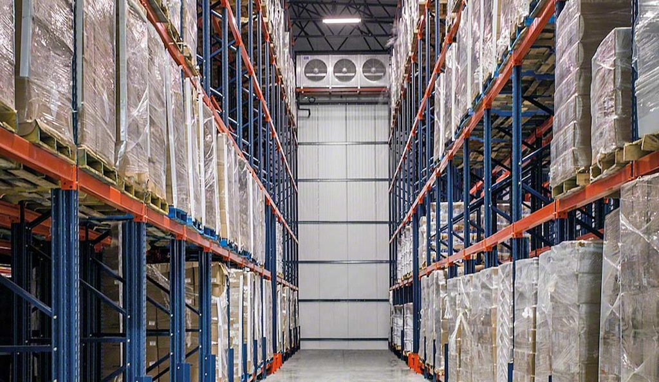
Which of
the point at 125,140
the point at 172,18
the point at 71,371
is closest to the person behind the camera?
the point at 71,371

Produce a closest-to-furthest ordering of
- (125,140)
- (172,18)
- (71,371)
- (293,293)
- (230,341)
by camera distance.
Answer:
(71,371), (125,140), (172,18), (230,341), (293,293)

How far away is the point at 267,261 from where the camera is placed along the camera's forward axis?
1723 cm

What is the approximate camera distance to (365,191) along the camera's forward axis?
28.1m

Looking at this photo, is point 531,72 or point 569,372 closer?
point 569,372

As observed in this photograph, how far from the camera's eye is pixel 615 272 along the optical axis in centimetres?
493

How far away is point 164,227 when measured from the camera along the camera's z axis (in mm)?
7305

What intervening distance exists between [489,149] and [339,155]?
18648mm

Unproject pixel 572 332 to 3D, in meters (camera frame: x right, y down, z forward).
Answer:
(1.81, 1.05, 5.60)

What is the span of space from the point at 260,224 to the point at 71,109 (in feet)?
33.0

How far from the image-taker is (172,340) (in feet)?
26.3

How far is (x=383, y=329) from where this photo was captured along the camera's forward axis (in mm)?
27516

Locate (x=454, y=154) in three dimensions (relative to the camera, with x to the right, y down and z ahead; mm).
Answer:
(2006, -583, 12062)

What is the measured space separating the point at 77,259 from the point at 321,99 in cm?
2391

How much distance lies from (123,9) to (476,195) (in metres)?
13.3

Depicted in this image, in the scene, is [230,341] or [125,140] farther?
[230,341]

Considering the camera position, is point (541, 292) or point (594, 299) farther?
point (541, 292)

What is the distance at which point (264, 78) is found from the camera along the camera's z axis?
1922 cm

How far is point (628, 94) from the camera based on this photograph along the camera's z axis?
506 centimetres

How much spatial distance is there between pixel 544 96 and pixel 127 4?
19.6ft

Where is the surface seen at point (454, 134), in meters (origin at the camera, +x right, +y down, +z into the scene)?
(1.90, -0.87, 11.48)

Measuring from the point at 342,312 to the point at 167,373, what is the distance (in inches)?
700

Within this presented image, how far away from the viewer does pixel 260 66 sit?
15.4 meters
